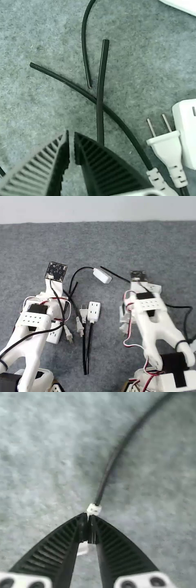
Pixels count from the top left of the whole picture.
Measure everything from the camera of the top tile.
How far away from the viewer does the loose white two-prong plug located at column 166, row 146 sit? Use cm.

~14.7 cm

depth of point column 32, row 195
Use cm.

~7.6 cm

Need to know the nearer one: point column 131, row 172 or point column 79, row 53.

point column 131, row 172

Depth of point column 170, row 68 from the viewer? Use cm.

~16.5 cm

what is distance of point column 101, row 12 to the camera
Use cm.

~17.1 cm

